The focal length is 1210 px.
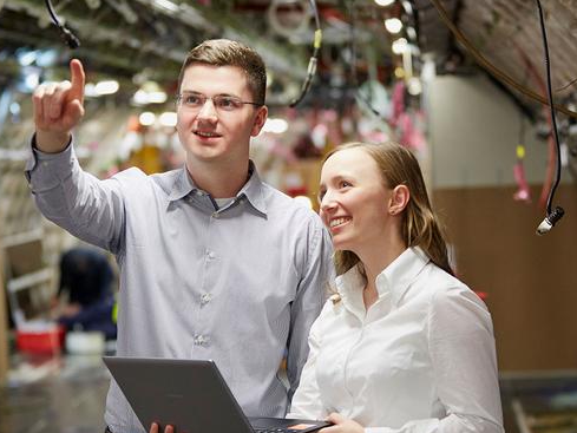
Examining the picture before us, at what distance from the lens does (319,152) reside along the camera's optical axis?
17.2 metres

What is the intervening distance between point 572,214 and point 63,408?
4.61 m

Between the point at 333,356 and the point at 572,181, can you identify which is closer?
the point at 333,356

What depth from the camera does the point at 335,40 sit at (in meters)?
15.4

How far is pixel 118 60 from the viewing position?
1177cm

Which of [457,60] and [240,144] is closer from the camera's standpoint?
[240,144]

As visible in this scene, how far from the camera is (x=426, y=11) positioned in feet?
20.0

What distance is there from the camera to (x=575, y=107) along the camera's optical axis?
18.7ft

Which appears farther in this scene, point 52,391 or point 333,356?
point 52,391

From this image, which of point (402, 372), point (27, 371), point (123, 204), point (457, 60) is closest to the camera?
point (402, 372)

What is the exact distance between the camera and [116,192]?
2.98 metres

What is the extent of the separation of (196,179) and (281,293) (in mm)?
354

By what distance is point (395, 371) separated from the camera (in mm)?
2517

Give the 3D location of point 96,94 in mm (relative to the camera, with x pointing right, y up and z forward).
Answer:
(-2224, 1405, 13900)

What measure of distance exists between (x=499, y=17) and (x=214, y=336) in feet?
11.7

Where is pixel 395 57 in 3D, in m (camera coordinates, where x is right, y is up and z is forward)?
(1.03, 1.52, 11.52)

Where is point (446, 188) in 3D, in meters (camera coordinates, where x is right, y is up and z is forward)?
(1.34, 0.24, 10.30)

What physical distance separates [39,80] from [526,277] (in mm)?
4506

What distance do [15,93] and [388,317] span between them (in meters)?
9.89

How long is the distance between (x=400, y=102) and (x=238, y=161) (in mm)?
7673

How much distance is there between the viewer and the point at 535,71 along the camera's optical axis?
6.60m

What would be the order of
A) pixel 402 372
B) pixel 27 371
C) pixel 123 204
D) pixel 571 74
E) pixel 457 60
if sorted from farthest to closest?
pixel 27 371 → pixel 457 60 → pixel 571 74 → pixel 123 204 → pixel 402 372

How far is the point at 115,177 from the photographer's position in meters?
3.08
